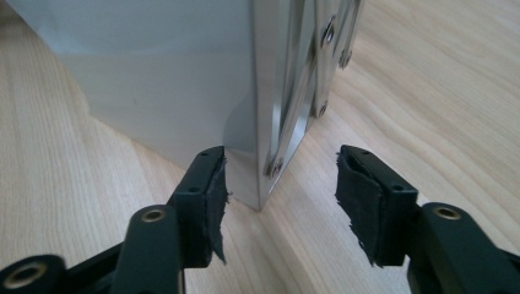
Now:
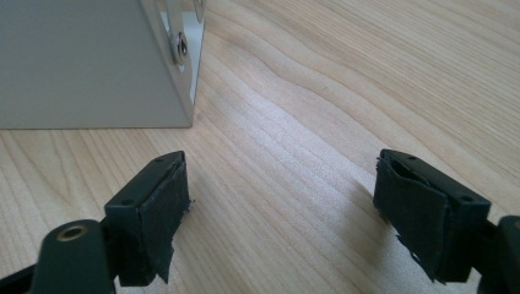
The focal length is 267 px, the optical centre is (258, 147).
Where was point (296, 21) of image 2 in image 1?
[399, 90]
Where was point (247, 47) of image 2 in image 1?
[360, 107]
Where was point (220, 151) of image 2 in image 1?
hidden
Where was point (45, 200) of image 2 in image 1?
hidden
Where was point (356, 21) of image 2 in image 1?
[449, 96]
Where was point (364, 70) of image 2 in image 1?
[456, 141]
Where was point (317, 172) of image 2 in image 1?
hidden
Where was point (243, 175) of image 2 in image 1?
hidden
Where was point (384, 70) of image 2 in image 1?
[473, 143]
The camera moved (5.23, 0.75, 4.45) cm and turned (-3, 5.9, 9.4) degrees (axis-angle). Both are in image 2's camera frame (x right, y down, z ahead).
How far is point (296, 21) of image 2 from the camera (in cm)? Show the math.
Match in image 1: (399, 90)
Lens distortion: small
Without the rotation = (399, 90) rotated by (3, -5.9, -9.4) degrees = (356, 59)
Disparity in x = 356 - 296 = 60 px
Pixels from centre = 356 - 258 = 98 px
Depth = (focal length * move right - pixels from centre * move ahead) / disparity = (267 * 5.23 - 98 * 4.45) / 60 = (1396.41 - 436.1) / 60 = 960.31 / 60 = 16.0 cm
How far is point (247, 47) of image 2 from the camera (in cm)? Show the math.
Match in image 1: (360, 107)
Lens distortion: small
Without the rotation = (360, 107) rotated by (3, -5.9, -9.4) degrees = (322, 81)
Disparity in x = 322 - 247 = 75 px
Pixels from centre = 322 - 258 = 64 px
Depth = (focal length * move right - pixels from centre * move ahead) / disparity = (267 * 5.23 - 64 * 4.45) / 75 = (1396.41 - 284.8) / 75 = 1111.61 / 75 = 14.8 cm
